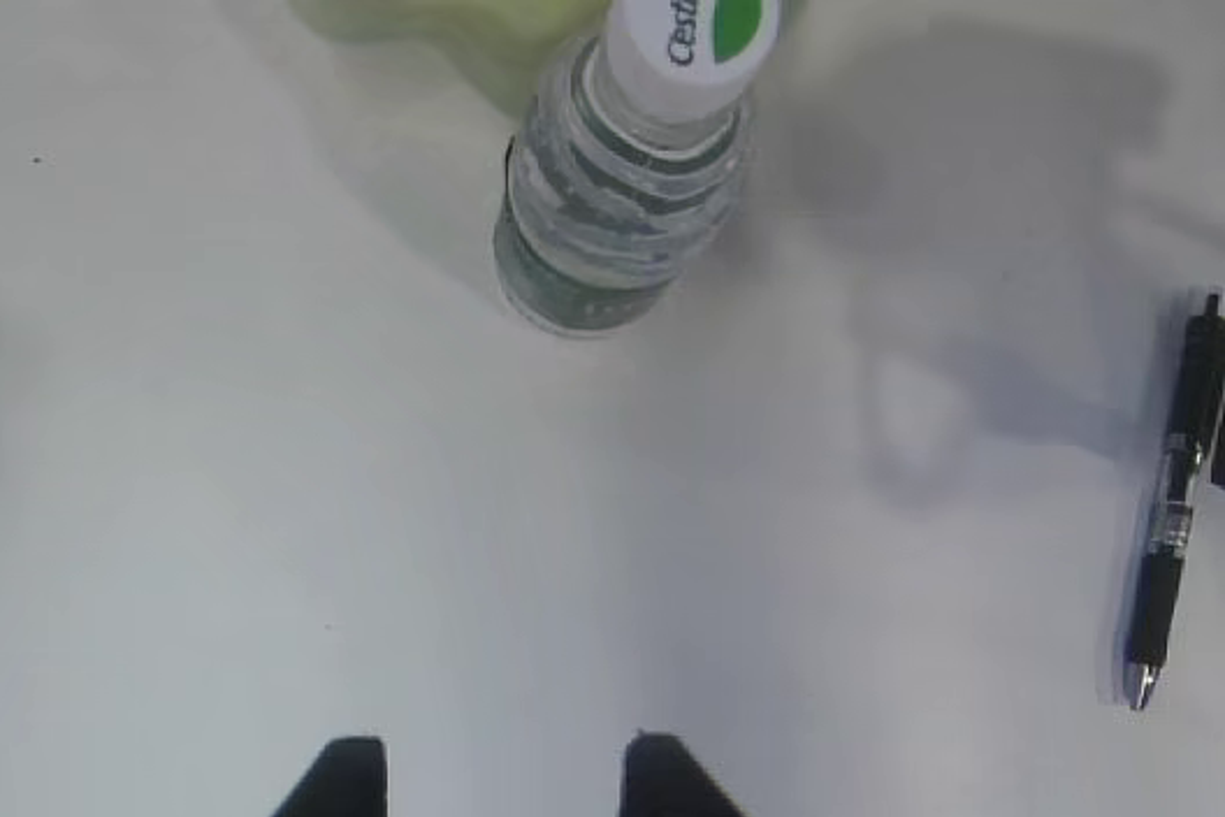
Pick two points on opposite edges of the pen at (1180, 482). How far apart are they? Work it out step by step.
Actual span: about 14.8 cm
Edges: (1135, 709), (1218, 294)
Apparent span = sqrt((1218 - 1135)^2 + (709 - 294)^2) = 423 px
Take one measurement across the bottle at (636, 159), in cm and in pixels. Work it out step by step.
Actual span: about 5.7 cm
Edges: (519, 132), (741, 183)
Apparent span = sqrt((741 - 519)^2 + (183 - 132)^2) = 228 px
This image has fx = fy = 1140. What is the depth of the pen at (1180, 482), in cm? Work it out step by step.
Depth = focal length * actual span / apparent span = 1140 * 14.8 / 423 = 39.9 cm
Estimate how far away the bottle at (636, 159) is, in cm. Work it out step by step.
Depth = focal length * actual span / apparent span = 1140 * 5.7 / 228 = 28.5 cm
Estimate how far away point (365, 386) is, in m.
0.39
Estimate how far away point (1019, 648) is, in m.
0.40
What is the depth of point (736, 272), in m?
0.40
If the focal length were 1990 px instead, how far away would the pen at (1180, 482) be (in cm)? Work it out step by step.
Depth = focal length * actual span / apparent span = 1990 * 14.8 / 423 = 69.6 cm
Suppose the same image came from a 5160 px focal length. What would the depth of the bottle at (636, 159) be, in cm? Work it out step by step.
Depth = focal length * actual span / apparent span = 5160 * 5.7 / 228 = 129.0 cm
